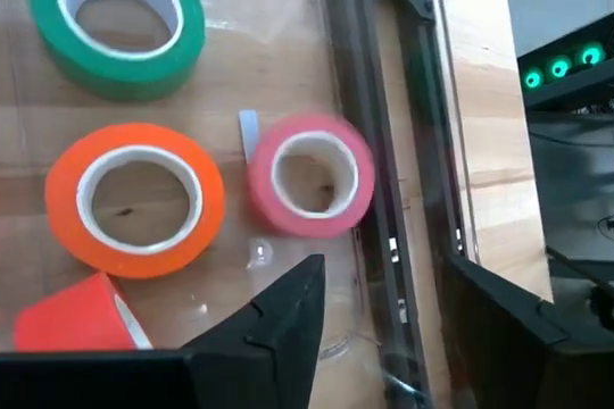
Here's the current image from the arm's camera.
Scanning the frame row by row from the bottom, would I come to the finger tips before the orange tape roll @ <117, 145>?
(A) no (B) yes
(B)
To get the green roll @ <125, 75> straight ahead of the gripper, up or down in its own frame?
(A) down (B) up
(B)
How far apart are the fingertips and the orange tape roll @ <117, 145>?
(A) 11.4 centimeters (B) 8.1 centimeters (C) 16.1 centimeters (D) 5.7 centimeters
(A)
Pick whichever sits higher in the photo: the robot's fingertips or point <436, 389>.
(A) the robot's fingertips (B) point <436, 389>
(A)
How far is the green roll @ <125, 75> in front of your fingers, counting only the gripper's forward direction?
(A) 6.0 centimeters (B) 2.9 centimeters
(A)
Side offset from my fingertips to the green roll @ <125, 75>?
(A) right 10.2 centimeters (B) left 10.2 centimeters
(B)
